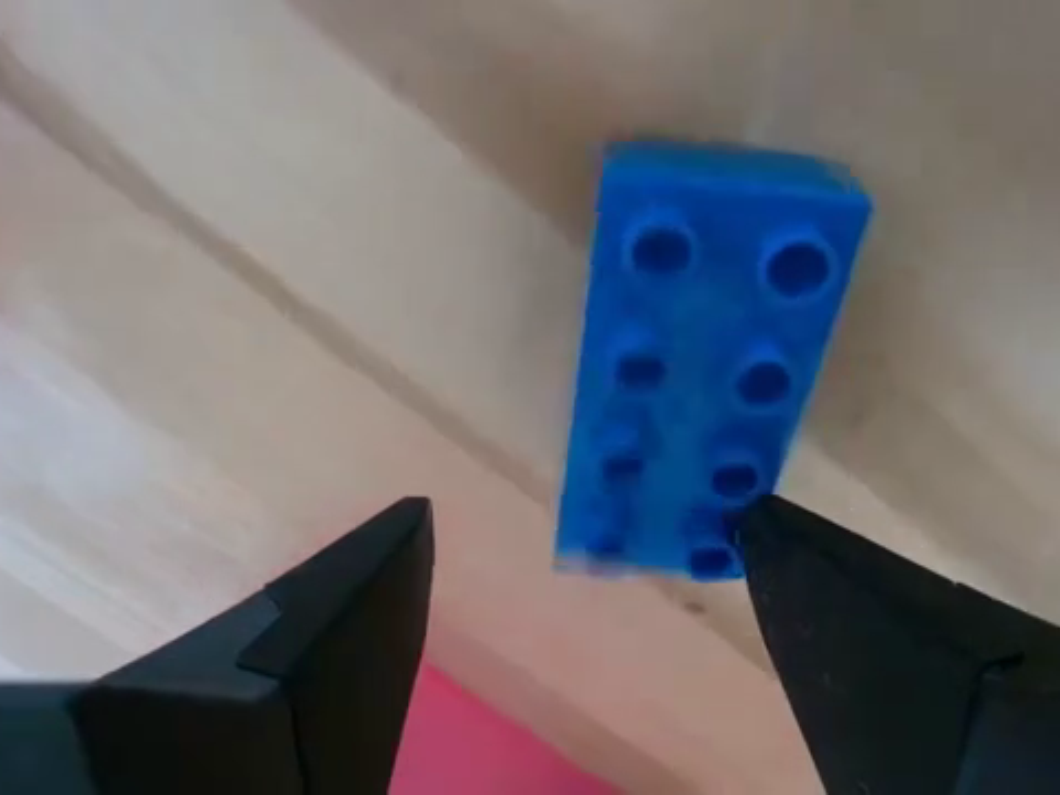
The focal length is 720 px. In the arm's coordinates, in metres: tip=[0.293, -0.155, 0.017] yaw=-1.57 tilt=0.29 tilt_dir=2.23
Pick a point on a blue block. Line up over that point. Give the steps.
Blue block: pixel (709, 363)
Where the gripper would land: (607, 513)
Gap right in the image: about 0.013 m
Gap up in the image: about 0.027 m
Image right, in the arm's axes = (cos(yaw), sin(yaw)) = (cos(-1.57), sin(-1.57)) = (0.001, -1.000)
Image up, in the arm's axes = (-sin(yaw), cos(yaw)) = (1.000, 0.001)
Move = gap right * image right + gap up * image up = 0.013 * (0.001, -1.000) + 0.027 * (1.000, 0.001) = (0.027, -0.013) m
New position = tip + move = (0.293, -0.155) + (0.027, -0.013) = (0.320, -0.168) m
Length of the move = sqrt(0.027^2 + (-0.013)^2) = 0.030 m
Lined up before moving (within 0.02 m)? 0.030 >= 0.02, so no
